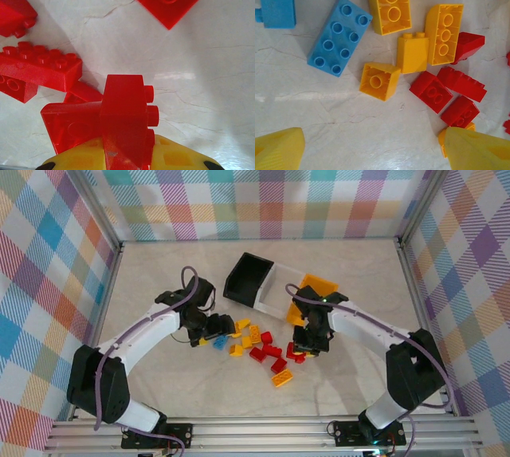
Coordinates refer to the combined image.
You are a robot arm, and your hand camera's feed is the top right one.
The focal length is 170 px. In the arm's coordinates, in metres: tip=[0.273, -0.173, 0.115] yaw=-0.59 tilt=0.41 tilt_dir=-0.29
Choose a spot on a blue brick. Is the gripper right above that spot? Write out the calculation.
Blue brick: at (340, 36)
Spot straight below the gripper: (337, 76)
Offset right in the image ≈ 0.002 m
Offset up in the image ≈ 0.044 m
Image right, in the arm's axes = (cos(yaw), sin(yaw)) = (cos(-0.59), sin(-0.59)) = (0.831, -0.556)
Image up, in the arm's axes = (-sin(yaw), cos(yaw)) = (0.556, 0.831)
Move = offset right × image right + offset up × image up = 0.002 × (0.831, -0.556) + 0.044 × (0.556, 0.831) = (0.026, 0.035) m
Goal = tip + move = (0.273, -0.173) + (0.026, 0.035) = (0.299, -0.138) m
Distance to move = √(0.026² + 0.035²) = 0.044 m
Lined up (within 0.02 m)? 0.044 ≥ 0.02, so no
